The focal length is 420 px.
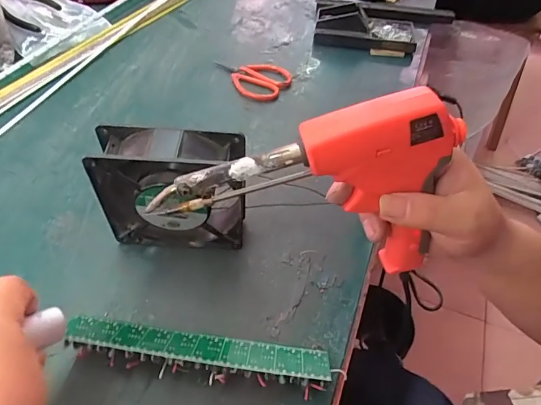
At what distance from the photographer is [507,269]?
321 millimetres

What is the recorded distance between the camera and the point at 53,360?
1.012ft

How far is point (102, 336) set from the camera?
31.3 cm

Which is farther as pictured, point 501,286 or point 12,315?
point 501,286

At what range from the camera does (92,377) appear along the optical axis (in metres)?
0.318

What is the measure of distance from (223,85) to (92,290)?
326mm

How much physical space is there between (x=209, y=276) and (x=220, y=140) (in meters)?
0.127

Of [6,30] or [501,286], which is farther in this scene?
[6,30]

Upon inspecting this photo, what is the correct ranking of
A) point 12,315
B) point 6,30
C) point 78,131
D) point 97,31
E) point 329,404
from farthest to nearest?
point 97,31
point 6,30
point 78,131
point 329,404
point 12,315

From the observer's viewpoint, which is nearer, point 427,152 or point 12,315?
point 12,315

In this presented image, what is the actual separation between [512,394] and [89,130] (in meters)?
0.492

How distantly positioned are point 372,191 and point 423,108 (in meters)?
0.061

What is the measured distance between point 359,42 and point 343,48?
2.6cm

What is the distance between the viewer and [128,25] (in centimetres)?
65.7

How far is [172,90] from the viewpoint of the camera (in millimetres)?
569

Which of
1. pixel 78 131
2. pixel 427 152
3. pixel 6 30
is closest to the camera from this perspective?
pixel 427 152

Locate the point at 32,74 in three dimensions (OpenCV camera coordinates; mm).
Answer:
(-324, -174, 570)

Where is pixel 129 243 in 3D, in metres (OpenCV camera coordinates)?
(-0.135, 0.039, 0.400)

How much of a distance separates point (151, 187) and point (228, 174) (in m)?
0.110

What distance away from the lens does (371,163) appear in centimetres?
24.9

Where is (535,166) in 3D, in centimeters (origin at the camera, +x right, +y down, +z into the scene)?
(93.2, -12.6, 147.3)

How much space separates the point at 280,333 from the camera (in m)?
0.349

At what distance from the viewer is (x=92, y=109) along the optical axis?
532mm
